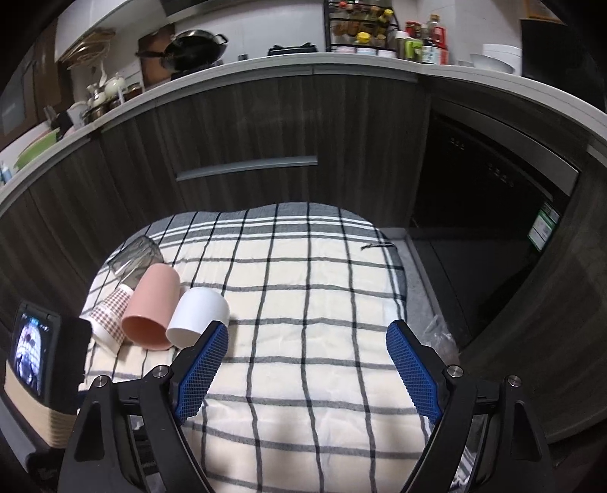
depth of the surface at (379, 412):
193 mm
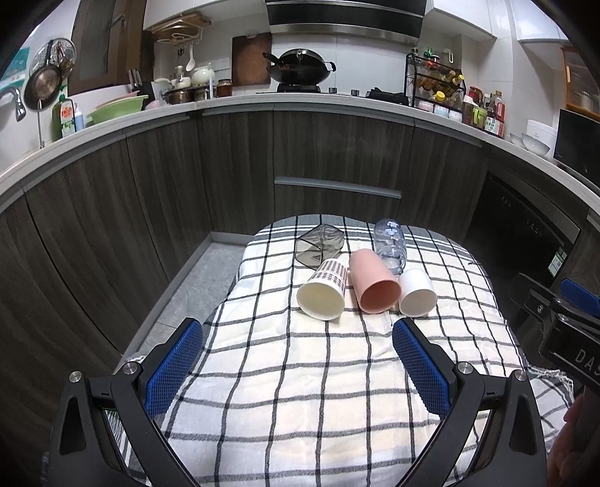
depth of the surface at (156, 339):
797 mm
